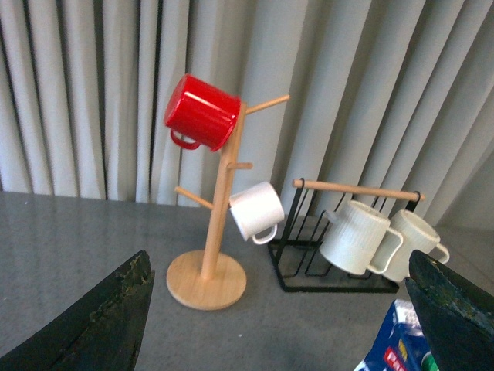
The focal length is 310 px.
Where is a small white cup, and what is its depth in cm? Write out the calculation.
Pixel: (421, 237)
Opposite edges: (384, 275), (432, 227)
Span in the image = √((432 − 384)² + (275 − 227)²) = 68 px
True span ≈ 11.2 cm
Distance = focal length × true span ÷ span in the image = 310 × 11.2 ÷ 68 = 51.1 cm
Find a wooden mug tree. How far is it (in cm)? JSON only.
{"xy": [206, 280], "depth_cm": 48.6}
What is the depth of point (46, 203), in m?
0.60
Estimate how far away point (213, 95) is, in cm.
35.5
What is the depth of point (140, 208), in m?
0.66
